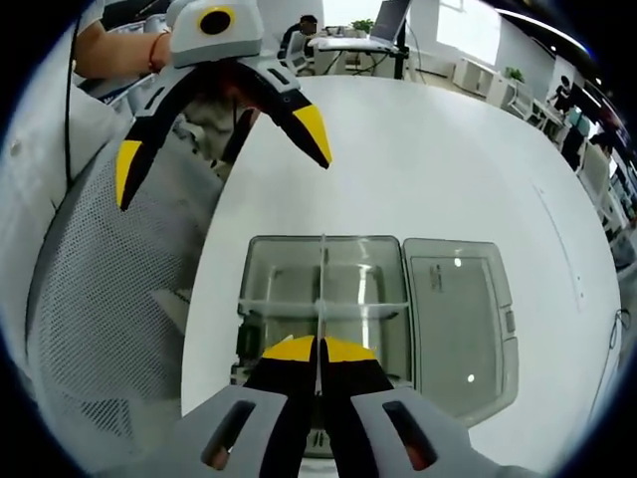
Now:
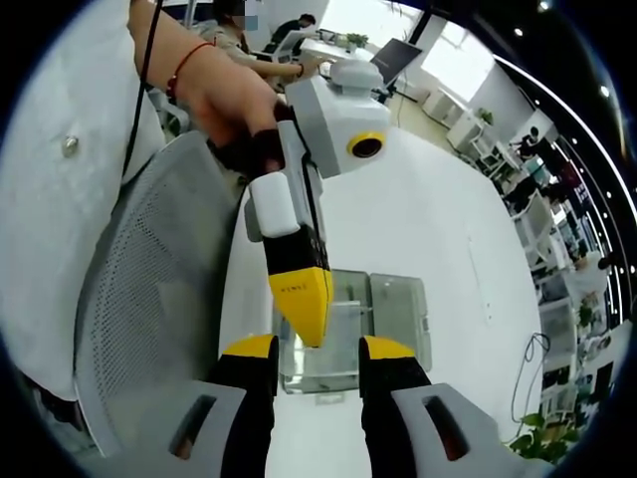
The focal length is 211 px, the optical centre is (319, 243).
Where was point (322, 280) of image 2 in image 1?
moved
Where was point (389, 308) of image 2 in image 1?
[448, 299]
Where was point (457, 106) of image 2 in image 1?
[485, 71]
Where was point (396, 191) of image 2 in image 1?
[436, 139]
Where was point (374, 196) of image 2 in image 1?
[407, 146]
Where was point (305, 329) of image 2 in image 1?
moved
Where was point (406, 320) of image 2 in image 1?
[478, 317]
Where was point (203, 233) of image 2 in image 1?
[173, 220]
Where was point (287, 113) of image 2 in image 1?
moved
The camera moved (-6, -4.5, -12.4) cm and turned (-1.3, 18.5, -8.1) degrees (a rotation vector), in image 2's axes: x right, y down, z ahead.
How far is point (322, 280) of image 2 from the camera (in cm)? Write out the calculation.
Match in image 1: it moved, so can't triangulate
Estimated depth ~ 11.1 cm
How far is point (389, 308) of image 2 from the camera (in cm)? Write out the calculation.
Match in image 1: (448, 299)
Lens distortion: too large to triangulate
Estimated depth ~ 30.1 cm
